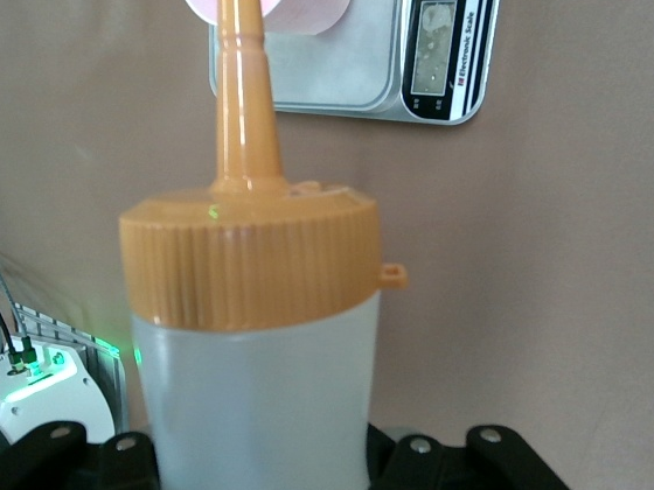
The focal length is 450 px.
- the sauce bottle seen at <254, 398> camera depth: 8.0 centimetres
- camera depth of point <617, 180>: 26.8 centimetres
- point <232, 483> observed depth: 8.4 centimetres
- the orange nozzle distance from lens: 11.2 centimetres
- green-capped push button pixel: can't see any green-capped push button
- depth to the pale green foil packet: no pale green foil packet in this image
